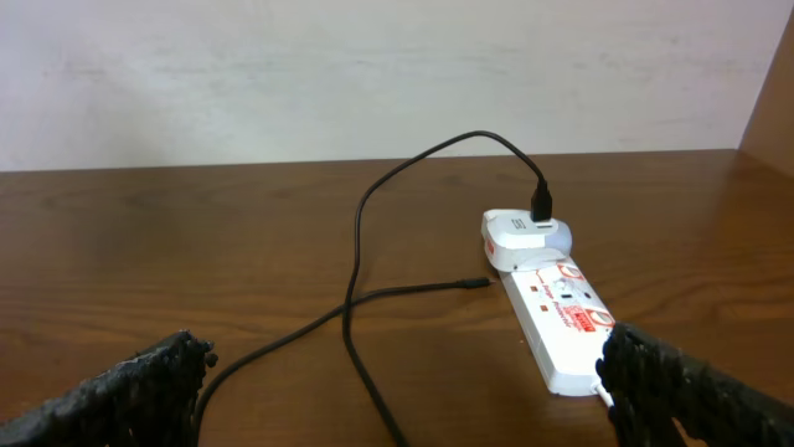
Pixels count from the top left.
distance from fingertips to the charger @ <357, 242>: 12.6 in.
